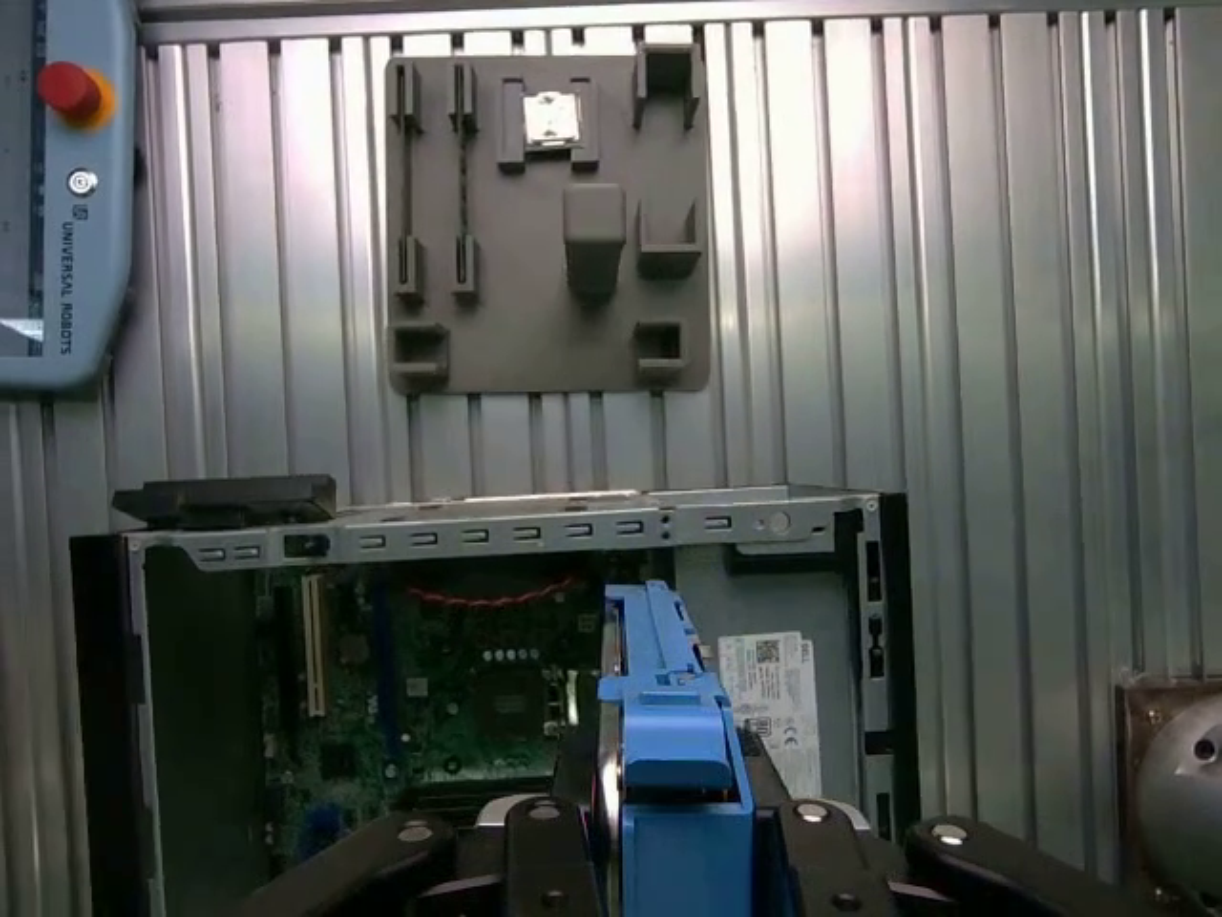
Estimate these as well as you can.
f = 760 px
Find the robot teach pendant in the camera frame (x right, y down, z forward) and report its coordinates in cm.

(-32.9, -14.3, 45.2)

